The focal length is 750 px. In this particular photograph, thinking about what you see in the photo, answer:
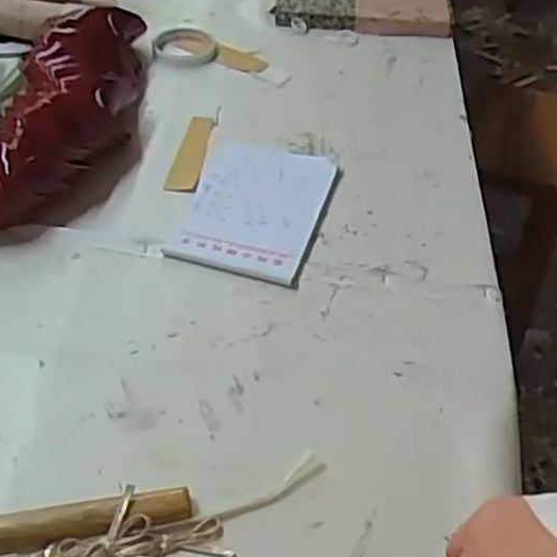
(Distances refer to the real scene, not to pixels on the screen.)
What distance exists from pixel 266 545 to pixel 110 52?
68.7 centimetres

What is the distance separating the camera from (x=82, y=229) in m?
0.84

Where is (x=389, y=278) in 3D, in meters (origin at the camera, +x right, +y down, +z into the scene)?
(0.120, 0.000, 0.807)

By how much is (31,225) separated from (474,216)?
0.50m

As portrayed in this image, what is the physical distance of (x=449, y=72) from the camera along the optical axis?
1125 mm

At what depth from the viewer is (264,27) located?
48.76 inches

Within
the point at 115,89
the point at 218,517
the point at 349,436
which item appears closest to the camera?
the point at 218,517

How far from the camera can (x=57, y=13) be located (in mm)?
1105

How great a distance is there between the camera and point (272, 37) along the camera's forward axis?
1.21 meters

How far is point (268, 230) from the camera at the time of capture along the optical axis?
84.4cm

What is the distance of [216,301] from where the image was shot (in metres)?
0.78

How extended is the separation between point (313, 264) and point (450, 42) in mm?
548

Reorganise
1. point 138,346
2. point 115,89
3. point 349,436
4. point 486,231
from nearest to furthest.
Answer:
point 349,436 → point 138,346 → point 486,231 → point 115,89

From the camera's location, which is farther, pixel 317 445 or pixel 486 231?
pixel 486 231

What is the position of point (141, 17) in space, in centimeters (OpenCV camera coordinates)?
(-20.7, -39.4, 115.0)

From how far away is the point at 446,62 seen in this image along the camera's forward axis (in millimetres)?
1145

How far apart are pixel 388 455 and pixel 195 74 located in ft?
2.24

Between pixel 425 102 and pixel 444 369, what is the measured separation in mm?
486

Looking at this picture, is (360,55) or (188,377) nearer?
(188,377)

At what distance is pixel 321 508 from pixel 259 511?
5.2 centimetres

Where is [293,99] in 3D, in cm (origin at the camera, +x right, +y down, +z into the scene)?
(2.1, -24.9, 105.1)

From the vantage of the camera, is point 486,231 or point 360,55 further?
point 360,55

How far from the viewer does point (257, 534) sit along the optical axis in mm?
597
